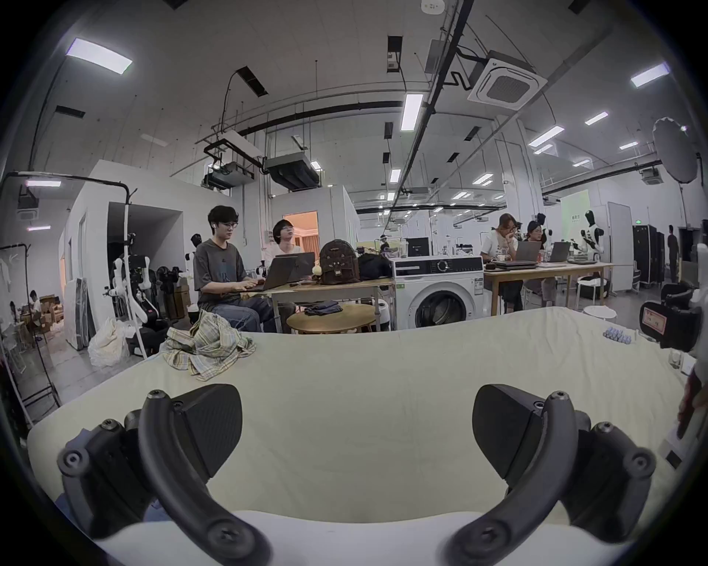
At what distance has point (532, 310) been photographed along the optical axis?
814mm

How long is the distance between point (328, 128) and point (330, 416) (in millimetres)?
6900

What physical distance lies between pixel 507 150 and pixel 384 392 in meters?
7.467

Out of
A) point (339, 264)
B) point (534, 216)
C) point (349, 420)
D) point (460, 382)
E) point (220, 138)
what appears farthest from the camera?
point (534, 216)

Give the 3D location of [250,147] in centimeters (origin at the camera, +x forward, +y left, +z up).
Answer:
(342.8, 215.1, 283.3)

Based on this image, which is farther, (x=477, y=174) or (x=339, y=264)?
(x=477, y=174)

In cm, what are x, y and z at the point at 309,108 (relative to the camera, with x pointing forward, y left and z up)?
(391.0, 110.1, 429.4)

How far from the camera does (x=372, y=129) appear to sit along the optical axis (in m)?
5.371

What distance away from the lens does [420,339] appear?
74.1 cm

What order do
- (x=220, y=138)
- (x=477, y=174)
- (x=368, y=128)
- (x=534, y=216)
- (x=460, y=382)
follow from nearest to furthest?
(x=460, y=382)
(x=220, y=138)
(x=534, y=216)
(x=368, y=128)
(x=477, y=174)

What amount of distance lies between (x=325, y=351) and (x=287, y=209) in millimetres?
6131

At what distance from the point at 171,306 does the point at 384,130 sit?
7433mm

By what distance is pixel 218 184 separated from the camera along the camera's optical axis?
15.188ft

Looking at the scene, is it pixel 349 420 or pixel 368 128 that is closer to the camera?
pixel 349 420

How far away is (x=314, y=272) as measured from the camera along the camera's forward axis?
47.92 inches

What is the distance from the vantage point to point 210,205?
4358 mm

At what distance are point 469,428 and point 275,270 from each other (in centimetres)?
122.6

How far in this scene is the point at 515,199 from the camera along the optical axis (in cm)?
475.2

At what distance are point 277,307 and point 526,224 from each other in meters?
6.621

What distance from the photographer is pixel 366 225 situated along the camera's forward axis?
7.782m

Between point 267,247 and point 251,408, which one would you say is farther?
point 267,247

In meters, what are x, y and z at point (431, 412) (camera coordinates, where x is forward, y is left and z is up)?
(0.348, -0.153, -0.257)

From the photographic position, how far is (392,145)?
6151 millimetres
